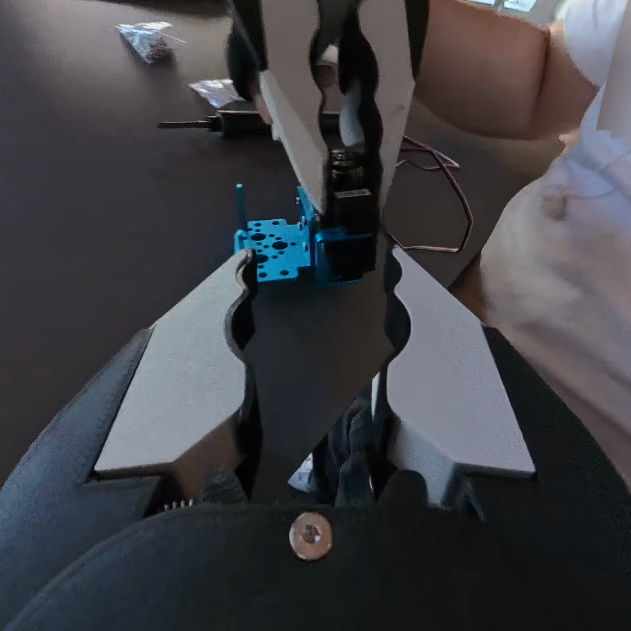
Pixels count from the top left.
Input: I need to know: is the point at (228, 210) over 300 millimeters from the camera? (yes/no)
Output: no
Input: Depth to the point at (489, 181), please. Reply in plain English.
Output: The estimated depth of the point at (489, 181) from the camera is 342 millimeters.
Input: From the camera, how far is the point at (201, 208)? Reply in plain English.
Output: The z-distance from the camera to the point at (201, 208) is 199 millimeters.
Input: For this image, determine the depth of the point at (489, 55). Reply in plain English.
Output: The distance from the camera to the point at (489, 55) is 274 millimeters.
